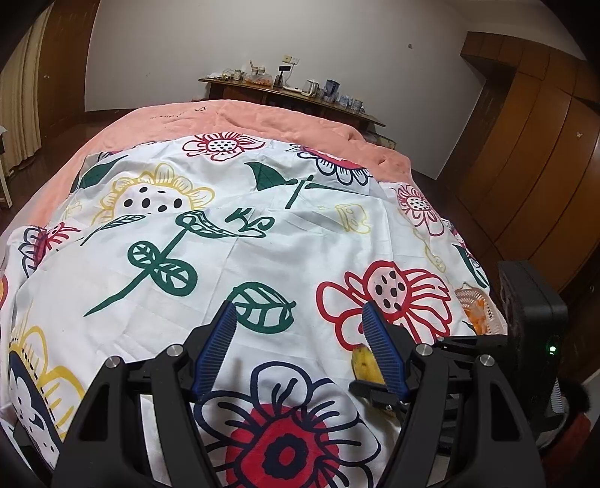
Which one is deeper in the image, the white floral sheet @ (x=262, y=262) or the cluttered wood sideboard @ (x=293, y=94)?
The cluttered wood sideboard

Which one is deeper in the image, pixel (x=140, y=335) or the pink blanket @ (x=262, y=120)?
The pink blanket @ (x=262, y=120)

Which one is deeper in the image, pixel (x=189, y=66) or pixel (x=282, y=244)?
Pixel (x=189, y=66)

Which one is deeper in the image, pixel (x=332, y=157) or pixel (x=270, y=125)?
Pixel (x=270, y=125)

